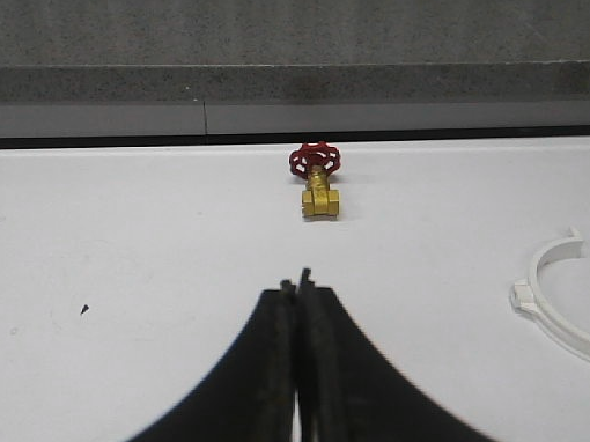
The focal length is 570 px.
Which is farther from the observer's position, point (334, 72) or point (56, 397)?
point (334, 72)

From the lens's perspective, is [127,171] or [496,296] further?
[127,171]

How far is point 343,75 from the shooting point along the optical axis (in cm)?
57.2

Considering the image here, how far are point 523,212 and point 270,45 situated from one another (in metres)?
0.305

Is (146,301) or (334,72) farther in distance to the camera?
(334,72)

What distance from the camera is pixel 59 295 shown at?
46.2cm

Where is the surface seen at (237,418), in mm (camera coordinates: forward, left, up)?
(73, 7, -25)

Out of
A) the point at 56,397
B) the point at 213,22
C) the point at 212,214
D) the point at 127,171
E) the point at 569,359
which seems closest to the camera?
the point at 56,397

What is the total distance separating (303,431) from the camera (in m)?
0.112

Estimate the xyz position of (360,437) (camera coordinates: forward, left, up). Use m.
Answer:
(0.069, -0.008, -0.026)

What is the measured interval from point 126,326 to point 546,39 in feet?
1.683

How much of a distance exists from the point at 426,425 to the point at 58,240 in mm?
495

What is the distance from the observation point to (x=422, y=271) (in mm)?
486

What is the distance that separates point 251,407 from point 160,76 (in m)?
0.534

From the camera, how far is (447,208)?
0.548 metres

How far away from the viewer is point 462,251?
504 millimetres

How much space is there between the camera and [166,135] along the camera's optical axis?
2.055ft

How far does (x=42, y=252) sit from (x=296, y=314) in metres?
0.435

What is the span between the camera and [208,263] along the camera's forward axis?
0.491 m

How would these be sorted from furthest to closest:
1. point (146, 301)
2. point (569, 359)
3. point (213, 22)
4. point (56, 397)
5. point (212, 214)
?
point (213, 22) > point (212, 214) > point (146, 301) > point (569, 359) > point (56, 397)

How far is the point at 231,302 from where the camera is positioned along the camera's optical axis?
1.502ft

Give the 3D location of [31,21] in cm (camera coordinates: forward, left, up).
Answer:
(63.3, 29.6, 22.5)

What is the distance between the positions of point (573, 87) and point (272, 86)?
12.32 inches
